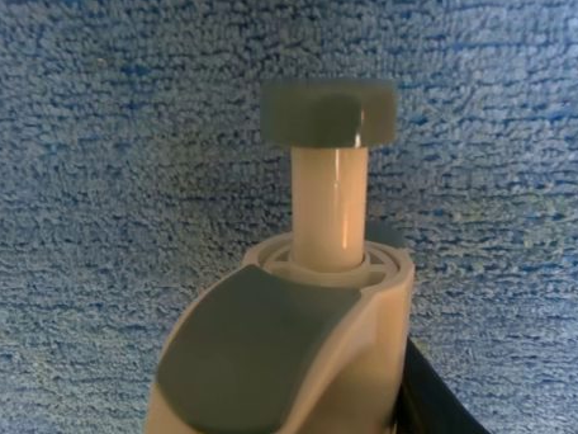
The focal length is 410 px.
The physical width of the grey plunger button at column 336, row 112 comes out to one centimetre.
The overall length of the grey plunger button at column 336, row 112 works out to two centimetres.
